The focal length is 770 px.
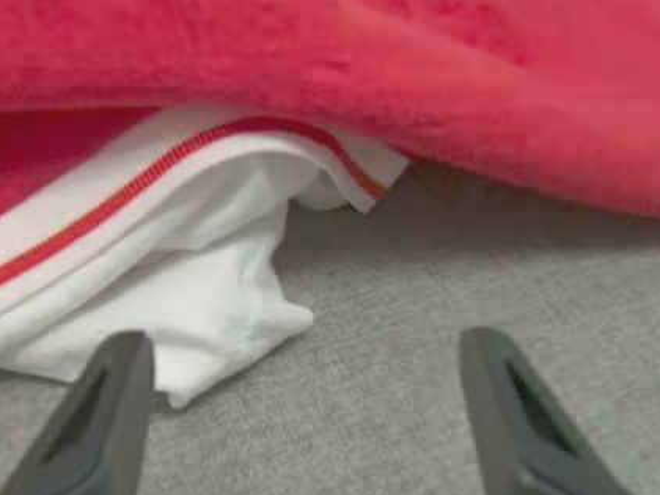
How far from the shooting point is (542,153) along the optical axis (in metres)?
0.166

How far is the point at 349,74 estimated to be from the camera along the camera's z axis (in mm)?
141

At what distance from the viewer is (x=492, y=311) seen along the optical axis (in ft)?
0.562

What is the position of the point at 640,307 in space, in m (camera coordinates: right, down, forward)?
(0.071, 0.014, 0.179)

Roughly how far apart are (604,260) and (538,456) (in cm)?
11.9

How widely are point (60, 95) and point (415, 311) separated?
84 mm

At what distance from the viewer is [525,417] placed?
8.6 cm

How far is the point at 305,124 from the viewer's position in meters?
0.148

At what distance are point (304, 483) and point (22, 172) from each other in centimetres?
7.6

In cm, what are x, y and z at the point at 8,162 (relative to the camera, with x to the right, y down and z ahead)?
(-5.9, -1.5, 14.3)

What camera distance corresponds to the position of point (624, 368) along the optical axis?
167 mm

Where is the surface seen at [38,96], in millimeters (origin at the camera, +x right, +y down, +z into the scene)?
(-49, -25, 131)

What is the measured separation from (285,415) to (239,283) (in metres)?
0.026

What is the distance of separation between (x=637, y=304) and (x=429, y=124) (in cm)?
7.0

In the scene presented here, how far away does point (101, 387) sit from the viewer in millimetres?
92

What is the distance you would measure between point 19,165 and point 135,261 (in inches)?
1.12

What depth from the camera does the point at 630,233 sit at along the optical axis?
7.74 inches

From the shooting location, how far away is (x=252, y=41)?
0.135m
